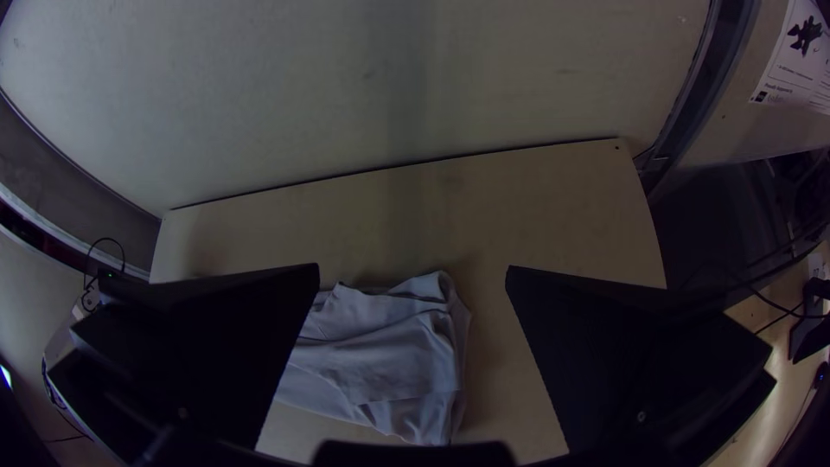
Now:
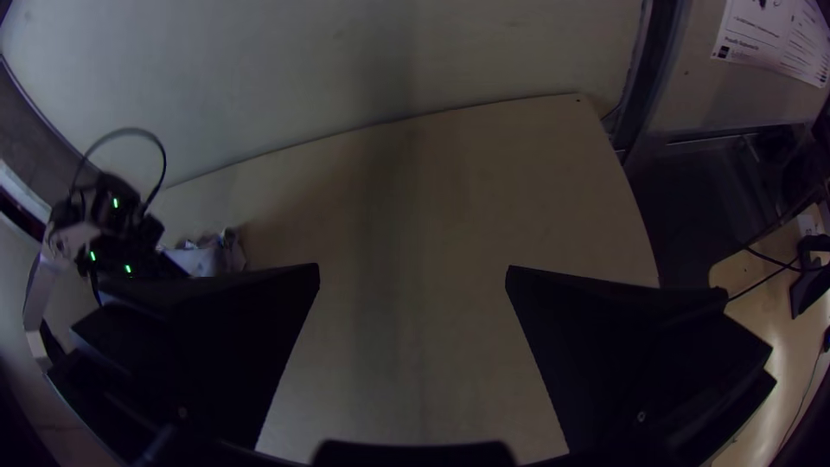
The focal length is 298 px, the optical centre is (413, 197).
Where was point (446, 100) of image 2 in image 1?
[483, 143]
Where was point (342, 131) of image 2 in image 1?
[370, 168]
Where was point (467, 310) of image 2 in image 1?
[498, 369]
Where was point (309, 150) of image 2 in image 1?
[335, 186]
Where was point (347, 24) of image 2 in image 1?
[378, 65]
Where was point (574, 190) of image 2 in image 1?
[607, 254]
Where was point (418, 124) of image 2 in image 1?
[453, 167]
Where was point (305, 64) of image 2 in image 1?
[330, 104]
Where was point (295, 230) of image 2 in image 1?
[325, 278]
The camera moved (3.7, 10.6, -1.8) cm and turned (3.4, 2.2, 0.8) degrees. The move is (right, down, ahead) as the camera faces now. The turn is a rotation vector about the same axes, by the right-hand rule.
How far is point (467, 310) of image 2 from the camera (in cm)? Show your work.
Same point in image 1: (498, 369)
Lens distortion: too large to triangulate
Estimated depth ~ 33.7 cm
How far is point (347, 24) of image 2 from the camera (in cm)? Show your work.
Same point in image 1: (378, 65)
Lens distortion: too large to triangulate
Estimated depth ~ 37.0 cm
